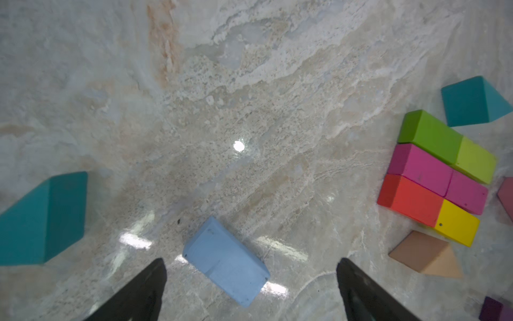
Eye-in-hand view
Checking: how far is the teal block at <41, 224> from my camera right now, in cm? ~8.8 centimeters
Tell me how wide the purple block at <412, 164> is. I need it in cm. ~2.9 centimeters
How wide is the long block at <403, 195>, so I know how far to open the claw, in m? ~0.030 meters
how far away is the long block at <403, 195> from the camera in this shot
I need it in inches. ~6.4 inches
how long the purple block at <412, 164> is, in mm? ~63 millimeters
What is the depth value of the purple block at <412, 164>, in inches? ~6.4 inches
